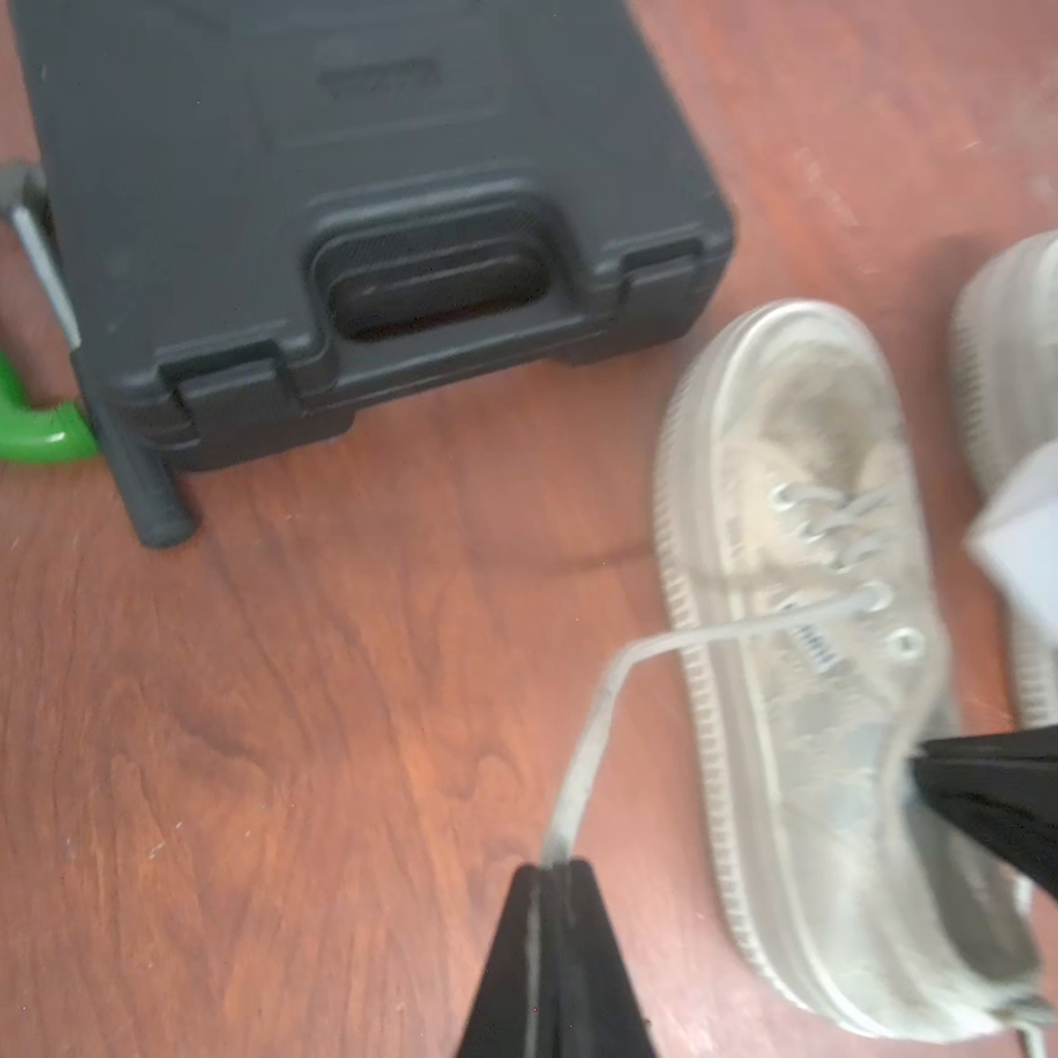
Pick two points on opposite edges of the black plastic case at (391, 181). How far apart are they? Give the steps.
Actual size ≈ 22.2 cm
Opposite edges: (58, 244), (686, 127)
Size in pixels = √((686 − 58)² + (244 − 127)²) = 639 px
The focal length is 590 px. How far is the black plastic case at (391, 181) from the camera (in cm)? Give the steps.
Depth = focal length × actual size / size in pixels = 590 × 22.2 / 639 = 20.5 cm
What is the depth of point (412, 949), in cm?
20.6
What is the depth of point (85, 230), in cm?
18.5
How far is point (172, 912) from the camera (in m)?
0.199
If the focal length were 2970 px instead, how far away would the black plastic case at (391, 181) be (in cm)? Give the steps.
Depth = focal length × actual size / size in pixels = 2970 × 22.2 / 639 = 103.2 cm
